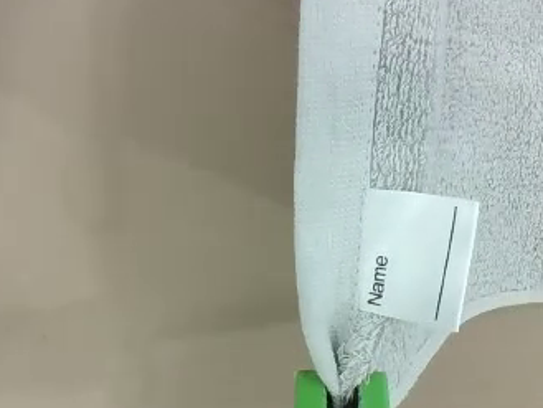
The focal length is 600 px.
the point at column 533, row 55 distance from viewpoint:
21 centimetres
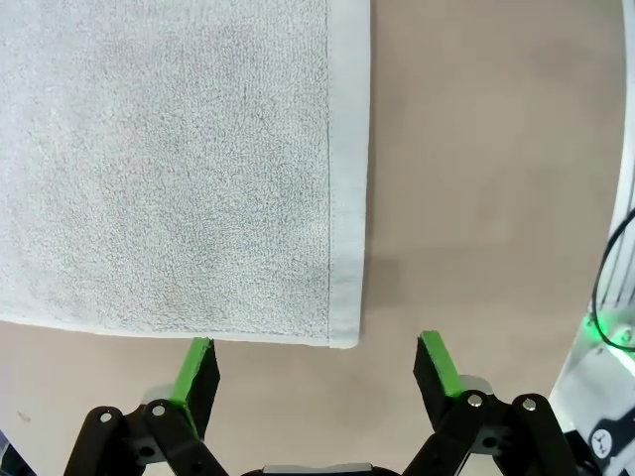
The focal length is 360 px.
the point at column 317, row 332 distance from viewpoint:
19 centimetres
